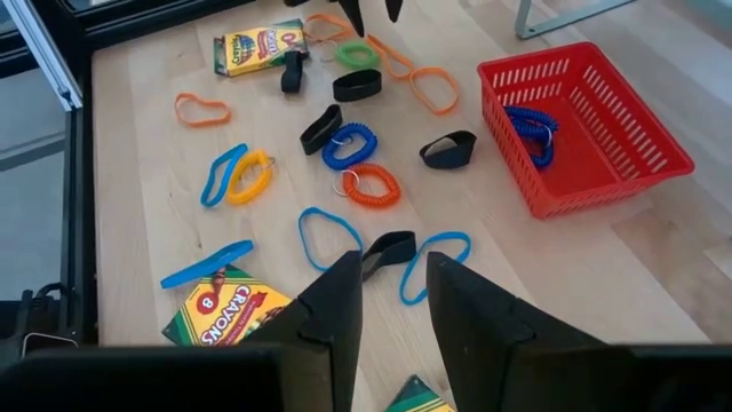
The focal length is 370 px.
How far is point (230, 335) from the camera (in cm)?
27.9
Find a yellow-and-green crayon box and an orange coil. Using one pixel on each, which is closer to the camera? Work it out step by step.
Yellow-and-green crayon box: pixel (249, 50), depth ≈ 45.1 cm
Orange coil: pixel (364, 169), depth ≈ 35.5 cm
Compare the depths: 35.5 < 45.1
Closer to the camera: orange coil
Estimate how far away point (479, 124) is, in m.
0.377
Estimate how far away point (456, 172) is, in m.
0.350
